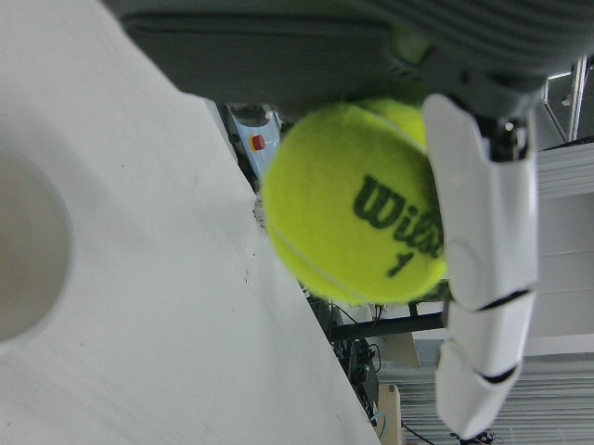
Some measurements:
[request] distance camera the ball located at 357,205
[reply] ~9.5 cm.
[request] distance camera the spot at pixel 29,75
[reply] ~29.4 cm.
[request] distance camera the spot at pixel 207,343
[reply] ~46.2 cm.
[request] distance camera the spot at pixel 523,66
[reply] ~6.2 cm.
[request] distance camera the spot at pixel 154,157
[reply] ~41.3 cm.
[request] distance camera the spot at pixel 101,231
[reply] ~34.0 cm.
